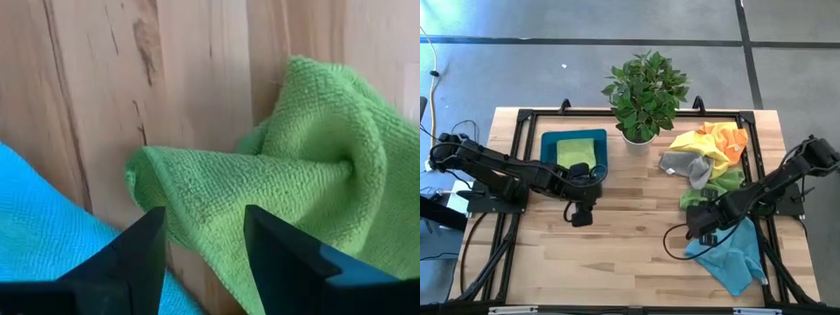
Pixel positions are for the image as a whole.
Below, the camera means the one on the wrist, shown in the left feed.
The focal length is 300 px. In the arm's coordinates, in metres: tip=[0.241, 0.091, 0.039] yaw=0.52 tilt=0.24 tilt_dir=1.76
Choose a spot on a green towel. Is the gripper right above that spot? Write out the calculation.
Green towel: at (296, 175)
Going straight down, the gripper lands at: (200, 204)
Gap right in the picture ≈ 0.042 m
Gap up in the picture ≈ 0.011 m
Picture right, in the arm's axes = (cos(yaw), sin(yaw)) = (cos(0.52), sin(0.52)) = (0.868, 0.497)
Picture up, in the arm's axes = (-sin(yaw), cos(yaw)) = (-0.497, 0.868)
Move = gap right × picture right + gap up × picture up = 0.042 × (0.868, 0.497) + 0.011 × (-0.497, 0.868) = (0.031, 0.030) m
New position = tip + move = (0.241, 0.091) + (0.031, 0.030) = (0.272, 0.121) m
Distance to move = √(0.031² + 0.030²) = 0.043 m
Lined up (within 0.02 m)? 0.043 ≥ 0.02, so no
